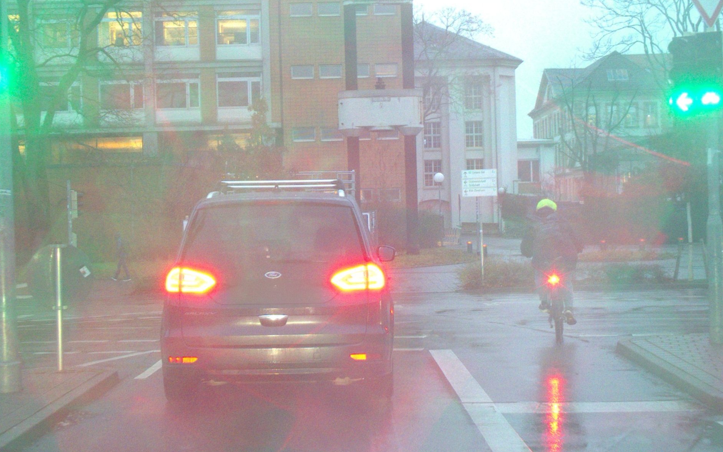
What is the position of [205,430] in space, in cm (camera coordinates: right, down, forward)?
(-114, 148, 955)

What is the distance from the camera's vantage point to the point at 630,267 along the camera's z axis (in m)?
10.4

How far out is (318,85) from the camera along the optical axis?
249 feet

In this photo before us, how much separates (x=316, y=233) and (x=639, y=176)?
8.81 feet

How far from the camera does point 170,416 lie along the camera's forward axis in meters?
9.61

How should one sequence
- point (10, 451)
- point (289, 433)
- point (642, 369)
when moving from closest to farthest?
point (10, 451) < point (289, 433) < point (642, 369)

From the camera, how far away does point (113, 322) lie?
962 cm

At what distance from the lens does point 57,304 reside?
11471mm

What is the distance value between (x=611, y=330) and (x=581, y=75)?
398cm

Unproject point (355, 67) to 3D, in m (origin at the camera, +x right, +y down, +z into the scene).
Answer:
(-0.38, -9.15, 76.12)

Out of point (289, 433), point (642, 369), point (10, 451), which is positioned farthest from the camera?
point (642, 369)

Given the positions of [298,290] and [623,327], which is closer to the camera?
[298,290]

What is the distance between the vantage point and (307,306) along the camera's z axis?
9554 mm

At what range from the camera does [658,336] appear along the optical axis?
33.9ft

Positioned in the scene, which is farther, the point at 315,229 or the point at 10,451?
the point at 315,229

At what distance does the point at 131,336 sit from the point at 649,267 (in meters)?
4.12

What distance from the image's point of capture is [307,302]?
9.56 metres

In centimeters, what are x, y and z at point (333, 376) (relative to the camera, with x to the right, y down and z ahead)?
(-21, 109, 954)

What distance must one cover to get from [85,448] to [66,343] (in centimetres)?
283

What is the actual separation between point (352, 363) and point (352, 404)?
0.31m

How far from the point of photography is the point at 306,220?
31.5ft

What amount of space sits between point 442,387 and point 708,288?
2357 mm

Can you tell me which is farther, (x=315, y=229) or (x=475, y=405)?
(x=475, y=405)
